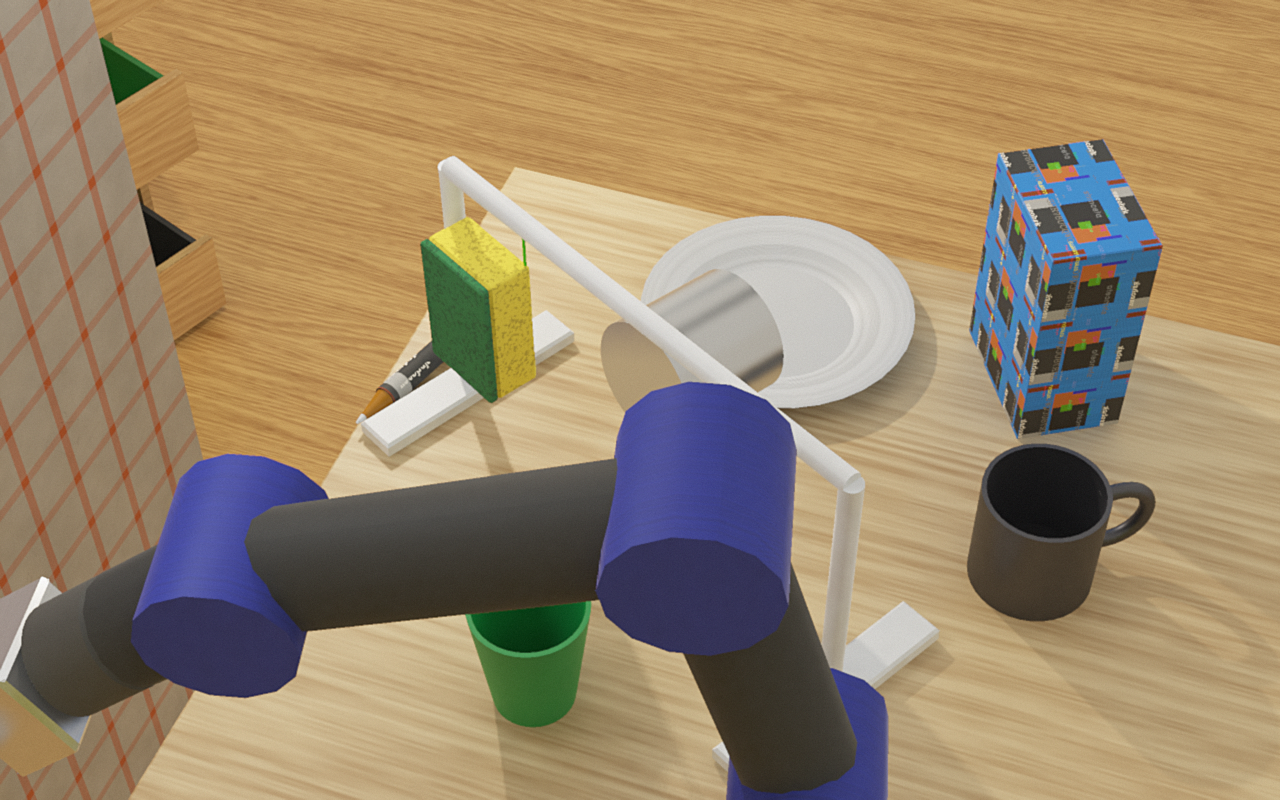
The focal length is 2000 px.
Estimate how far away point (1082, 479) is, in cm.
122.2
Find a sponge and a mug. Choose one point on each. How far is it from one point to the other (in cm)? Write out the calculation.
Sponge: at (479, 309), depth ~ 120.2 cm
Mug: at (1051, 510), depth ~ 125.8 cm
Offset across the image ~ 37.6 cm
Depth offset = 125.8 - 120.2 = 5.6 cm
Straight-line distance = sqrt(offset across the image**2 + depth offset**2) = sqrt(37.6**2 + 5.6**2) = 38.0 cm
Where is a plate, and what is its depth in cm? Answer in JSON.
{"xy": [809, 298], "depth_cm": 141.3}
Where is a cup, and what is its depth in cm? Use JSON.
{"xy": [535, 675], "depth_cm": 112.2}
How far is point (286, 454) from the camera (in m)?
2.429
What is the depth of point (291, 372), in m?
2.522
